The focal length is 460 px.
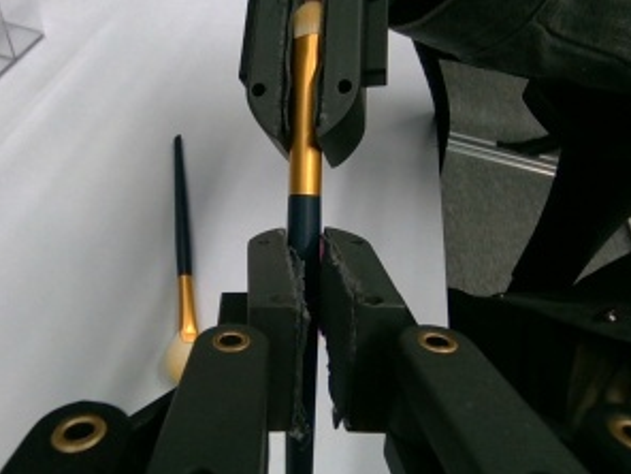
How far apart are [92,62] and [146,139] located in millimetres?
91

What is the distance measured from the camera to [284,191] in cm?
27.7

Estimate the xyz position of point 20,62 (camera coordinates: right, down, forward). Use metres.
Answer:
(-0.207, -0.122, 0.303)

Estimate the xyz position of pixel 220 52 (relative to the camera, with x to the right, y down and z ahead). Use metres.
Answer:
(-0.074, -0.143, 0.352)

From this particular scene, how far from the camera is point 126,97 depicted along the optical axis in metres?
0.301

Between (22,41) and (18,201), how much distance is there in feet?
0.477

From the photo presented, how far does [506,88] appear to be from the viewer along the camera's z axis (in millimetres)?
1587

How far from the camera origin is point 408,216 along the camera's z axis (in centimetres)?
28.6

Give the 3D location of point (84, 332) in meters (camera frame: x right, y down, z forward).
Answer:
(-0.105, 0.043, 0.200)

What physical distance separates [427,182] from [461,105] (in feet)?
4.186

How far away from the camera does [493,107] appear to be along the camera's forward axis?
150.1cm

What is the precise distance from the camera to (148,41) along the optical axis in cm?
34.5

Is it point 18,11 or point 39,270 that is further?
point 18,11

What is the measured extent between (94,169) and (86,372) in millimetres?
123

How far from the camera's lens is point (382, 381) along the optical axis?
3.12 inches

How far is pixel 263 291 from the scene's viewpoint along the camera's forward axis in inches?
3.22

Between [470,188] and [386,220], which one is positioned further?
[470,188]

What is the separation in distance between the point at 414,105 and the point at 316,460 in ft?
0.866

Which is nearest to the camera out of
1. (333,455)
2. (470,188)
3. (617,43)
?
(333,455)

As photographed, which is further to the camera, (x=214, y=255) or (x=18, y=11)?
(x=18, y=11)

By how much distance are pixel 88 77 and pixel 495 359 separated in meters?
0.355

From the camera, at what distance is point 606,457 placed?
5.6 cm

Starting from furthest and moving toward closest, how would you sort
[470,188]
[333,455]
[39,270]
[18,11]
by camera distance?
[470,188], [18,11], [39,270], [333,455]
